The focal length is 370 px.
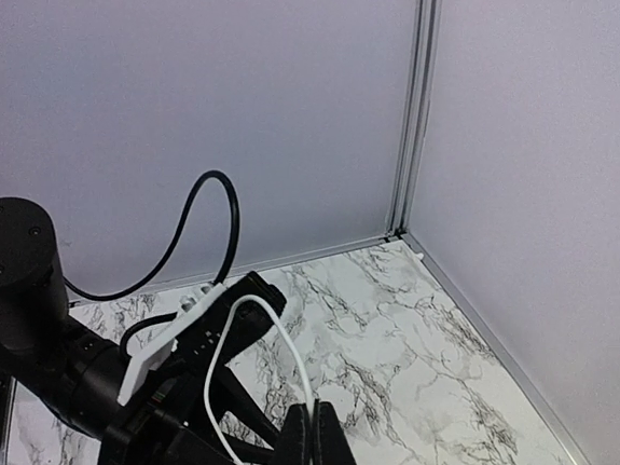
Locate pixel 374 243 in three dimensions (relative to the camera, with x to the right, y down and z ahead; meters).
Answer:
(0.123, 0.021, 0.702)

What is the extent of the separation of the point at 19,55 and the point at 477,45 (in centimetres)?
64.3

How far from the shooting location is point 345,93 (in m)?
0.568

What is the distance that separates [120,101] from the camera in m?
0.455

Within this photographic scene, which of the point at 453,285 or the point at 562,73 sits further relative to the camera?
the point at 453,285

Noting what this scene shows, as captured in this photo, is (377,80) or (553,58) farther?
(377,80)

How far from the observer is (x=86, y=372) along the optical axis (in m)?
0.166

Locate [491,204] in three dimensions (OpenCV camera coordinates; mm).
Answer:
(266, -41, 502)

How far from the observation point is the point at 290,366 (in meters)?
0.477

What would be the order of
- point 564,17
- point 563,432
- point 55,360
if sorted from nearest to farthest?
point 55,360, point 564,17, point 563,432

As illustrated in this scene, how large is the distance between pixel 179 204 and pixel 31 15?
37.6cm

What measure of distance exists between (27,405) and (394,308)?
1.889 ft

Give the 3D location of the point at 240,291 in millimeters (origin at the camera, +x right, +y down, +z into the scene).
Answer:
(-29, 25, 154)

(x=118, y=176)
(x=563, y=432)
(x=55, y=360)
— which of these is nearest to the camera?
(x=55, y=360)

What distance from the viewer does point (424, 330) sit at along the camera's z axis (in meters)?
0.526

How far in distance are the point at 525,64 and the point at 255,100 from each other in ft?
1.255

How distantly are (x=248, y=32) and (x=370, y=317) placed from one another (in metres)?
0.452

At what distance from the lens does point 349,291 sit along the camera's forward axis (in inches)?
23.29

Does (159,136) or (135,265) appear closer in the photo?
(159,136)

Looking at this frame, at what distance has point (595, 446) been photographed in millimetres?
330

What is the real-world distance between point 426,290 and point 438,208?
150mm

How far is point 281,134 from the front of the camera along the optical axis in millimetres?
574

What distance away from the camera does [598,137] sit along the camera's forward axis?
307 millimetres
